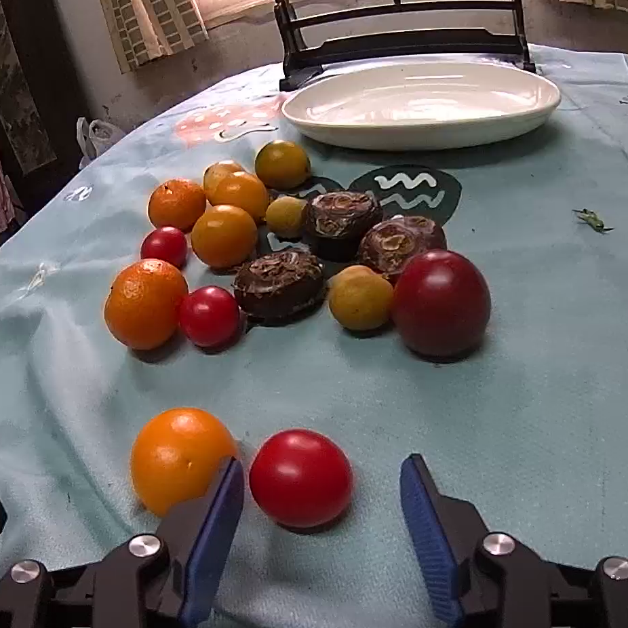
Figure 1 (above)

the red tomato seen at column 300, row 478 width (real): 1.2 in
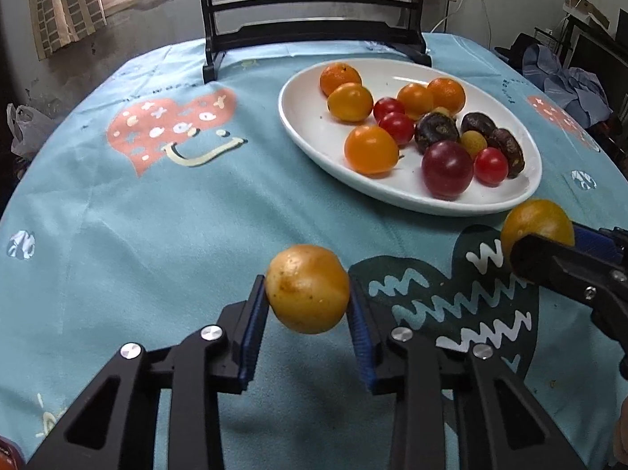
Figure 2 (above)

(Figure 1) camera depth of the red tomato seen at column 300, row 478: 4.5 in
